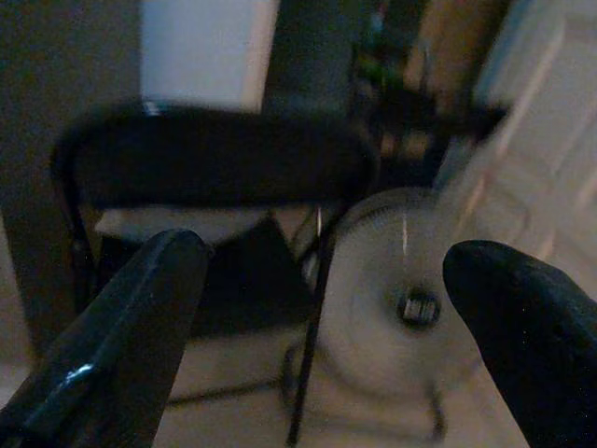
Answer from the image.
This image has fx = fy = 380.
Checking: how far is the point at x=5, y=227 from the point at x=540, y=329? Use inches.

25.6

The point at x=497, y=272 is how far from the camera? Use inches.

3.2

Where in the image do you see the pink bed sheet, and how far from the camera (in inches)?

no pink bed sheet in this image

